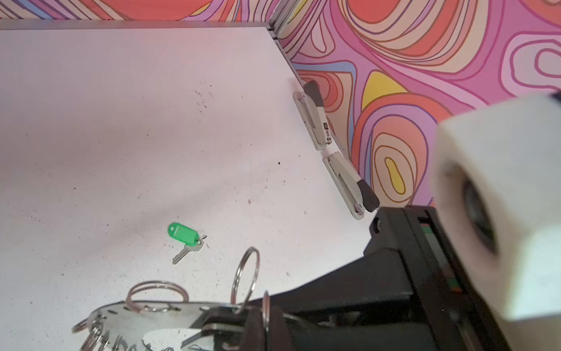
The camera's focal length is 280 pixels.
Which of the point at (315, 160) and the point at (142, 280) is the camera farther from?
Answer:
point at (315, 160)
Q: distance between the point at (142, 280) and the point at (315, 160)? I need it in cm. A rough figure will do. Just the number.
Answer:
42
Along the viewing direction, how far away is the point at (416, 176)? I need it in cm. A rough figure will do. Just the number.
Answer:
68
Report the depth value at the point at (119, 143). I need it in cm. A rough figure will do. Just the number.
Answer:
41
Quick check: how far is the point at (416, 176) from the point at (482, 33)? I need it in cm. A rough figure will do. Just the number.
Answer:
29
How far is the point at (14, 128) from me, looking through this camera? I need it in cm. A rough figure will do. Just the number.
Answer:
34
I'd like the distance from the camera to the point at (8, 180). I need it in cm. A rough figure will do. Just the number.
Answer:
32
How far is the point at (482, 33) from where the picture was taken? I need it in cm. A rough figure will do. Just the number.
Answer:
52
